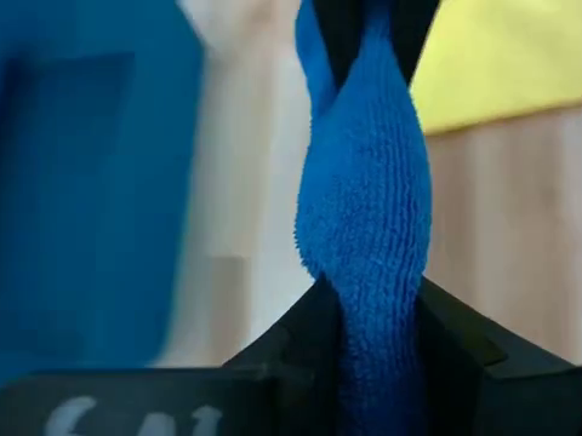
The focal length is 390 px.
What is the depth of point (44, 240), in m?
0.276
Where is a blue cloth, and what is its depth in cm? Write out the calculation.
Pixel: (365, 194)
Opposite edges: (297, 217), (429, 218)
Apparent span = sqrt((429 - 297)**2 + (218 - 217)**2) = 132 px
Actual span ~ 3.7 cm
Depth = focal length * actual span / apparent span = 390 * 3.7 / 132 = 10.9 cm
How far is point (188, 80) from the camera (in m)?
0.261
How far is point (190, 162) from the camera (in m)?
0.260
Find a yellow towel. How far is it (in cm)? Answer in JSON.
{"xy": [524, 56], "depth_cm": 22.6}
